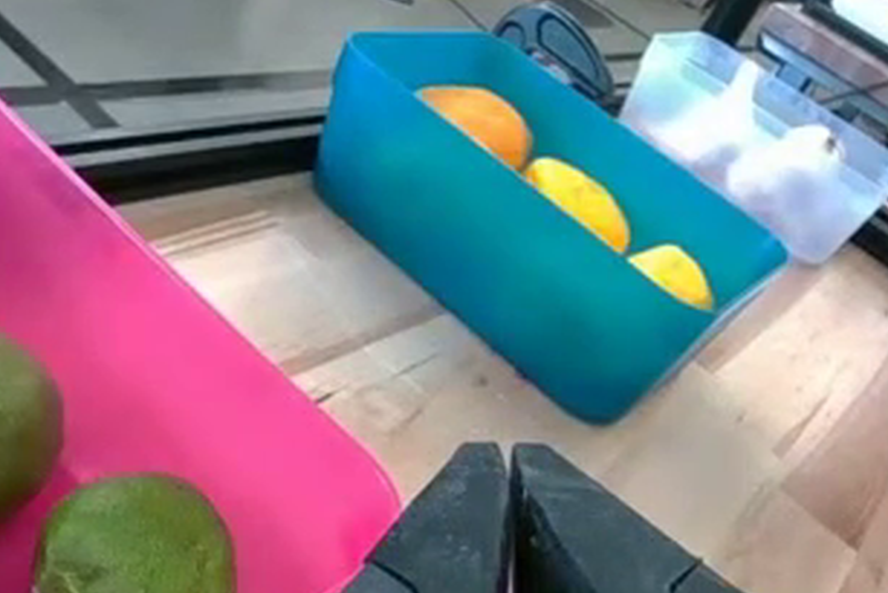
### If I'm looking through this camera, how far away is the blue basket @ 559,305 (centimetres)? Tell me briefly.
34.4 centimetres from the camera.

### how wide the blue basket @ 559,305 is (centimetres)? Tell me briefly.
About 17.5 centimetres across.

